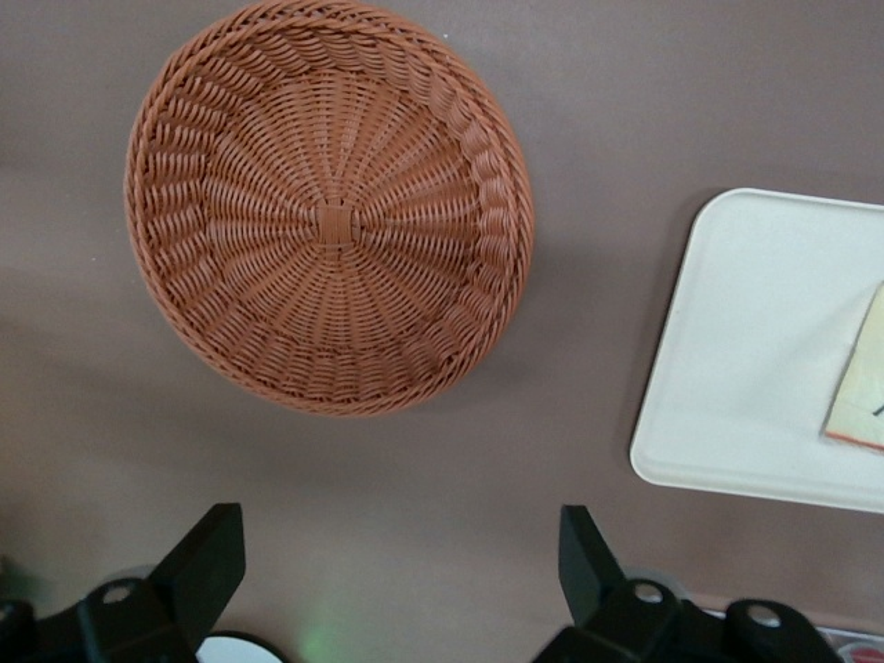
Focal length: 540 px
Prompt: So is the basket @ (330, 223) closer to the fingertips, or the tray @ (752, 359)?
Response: basket

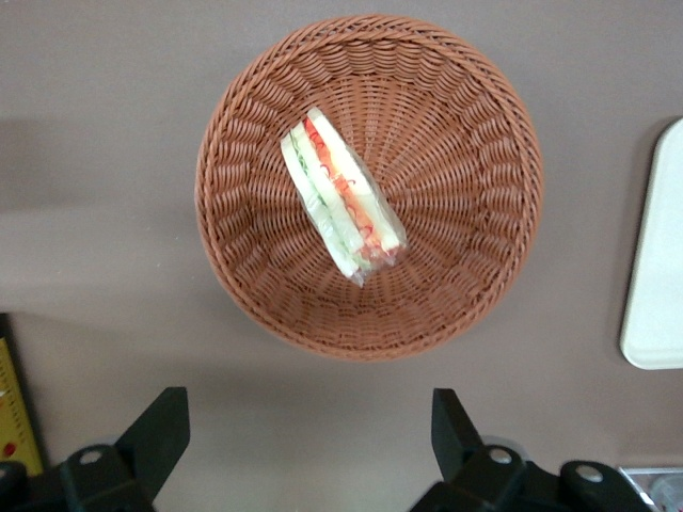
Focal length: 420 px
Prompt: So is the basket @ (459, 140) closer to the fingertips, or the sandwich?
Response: sandwich

